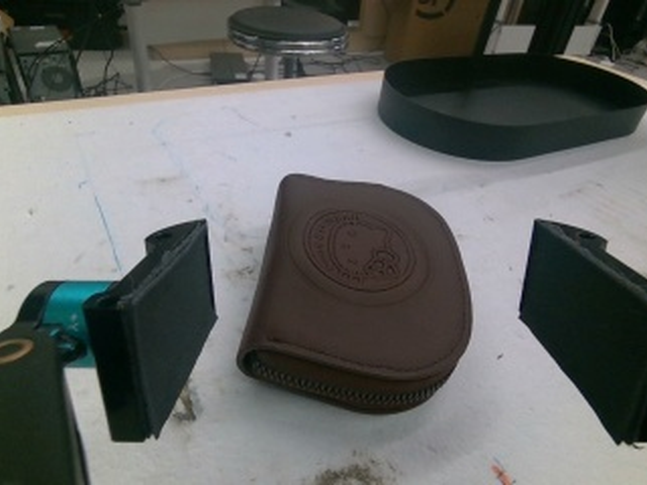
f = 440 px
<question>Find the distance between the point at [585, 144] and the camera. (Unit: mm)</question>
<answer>It's 383 millimeters away.</answer>
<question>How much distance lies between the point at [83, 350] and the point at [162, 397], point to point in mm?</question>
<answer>Estimated: 15 millimeters.</answer>
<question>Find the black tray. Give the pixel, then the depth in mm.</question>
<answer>[508, 100], 462 millimeters</answer>
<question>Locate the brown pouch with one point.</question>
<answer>[356, 294]</answer>
